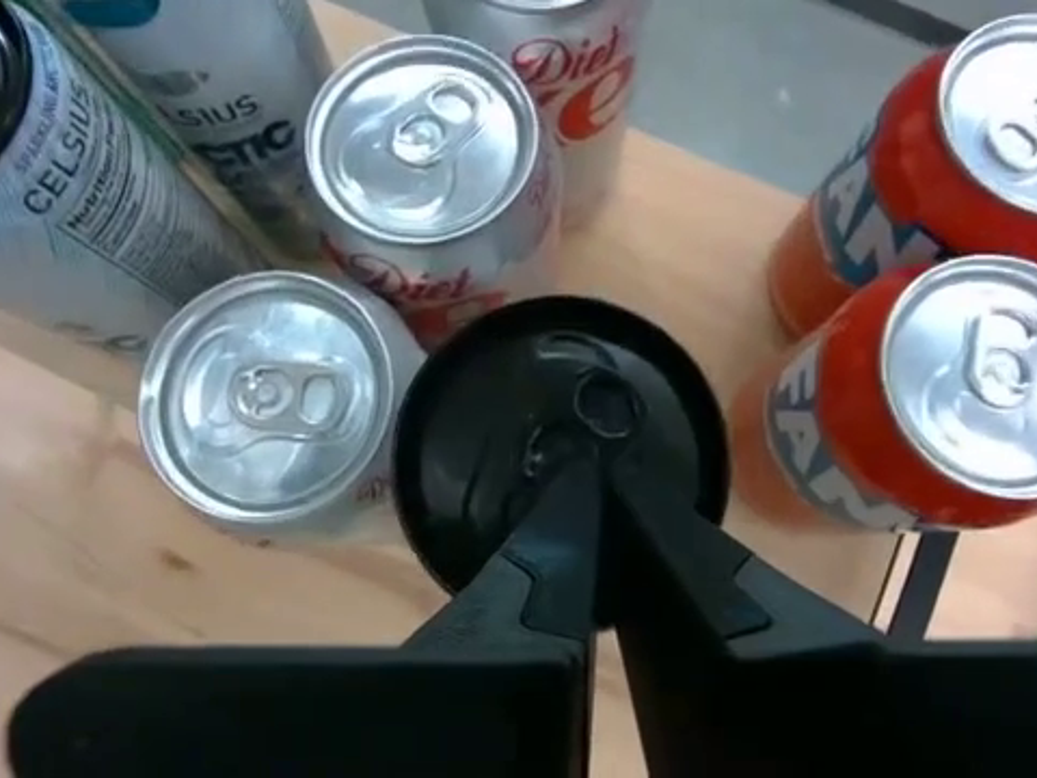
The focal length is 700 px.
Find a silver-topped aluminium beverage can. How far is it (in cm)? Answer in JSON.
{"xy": [284, 359], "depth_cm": 15.0}
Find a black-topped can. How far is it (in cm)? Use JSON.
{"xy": [29, 204], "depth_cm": 13.1}
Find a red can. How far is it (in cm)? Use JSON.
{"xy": [1005, 161], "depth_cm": 16.1}
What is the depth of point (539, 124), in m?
0.163
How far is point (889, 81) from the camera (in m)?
1.416
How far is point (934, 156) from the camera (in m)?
0.167
